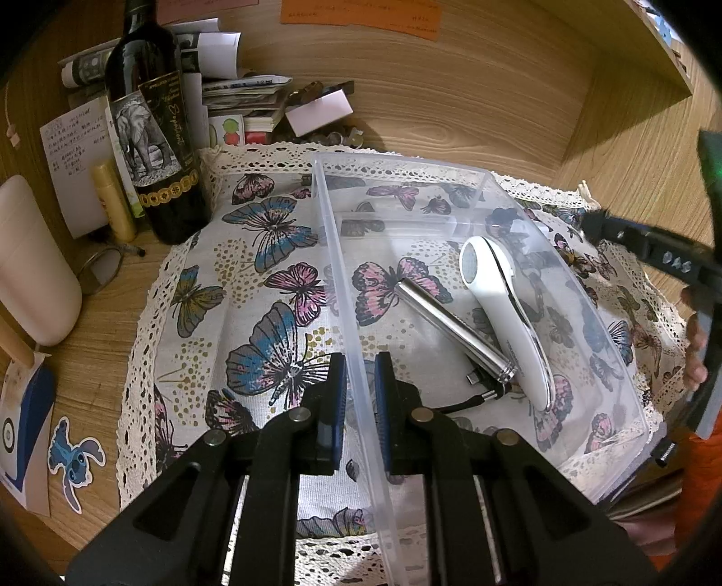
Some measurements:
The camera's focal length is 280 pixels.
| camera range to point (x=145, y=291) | 19.3 cm |
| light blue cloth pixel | not in this picture |
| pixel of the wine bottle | (x=153, y=130) |
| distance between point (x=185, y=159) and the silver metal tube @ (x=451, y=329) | 25.7 cm |
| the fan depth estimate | no fan in view |
